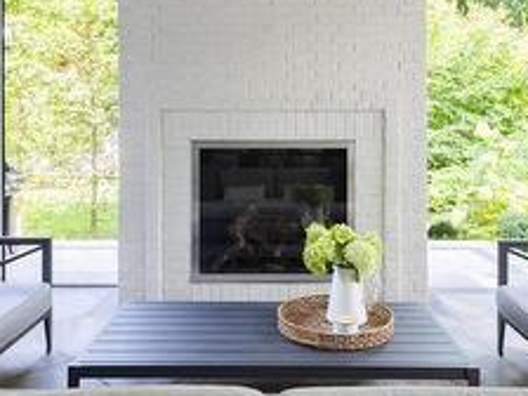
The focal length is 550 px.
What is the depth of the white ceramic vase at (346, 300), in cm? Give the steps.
Edge pixels: (352, 268), (344, 333)
Actual size ≈ 26.3 cm
Size in the image = √((352 - 344)² + (333 - 268)²) = 65 px
Depth = focal length × actual size / size in the image = 550 × 26.3 / 65 = 222.5 cm
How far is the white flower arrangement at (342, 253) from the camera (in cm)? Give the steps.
Edge pixels: (301, 251), (382, 251)
Actual size ≈ 33.0 cm
Size in the image = 382 - 301 = 81 px
Depth = focal length × actual size / size in the image = 550 × 33.0 / 81 = 224.1 cm
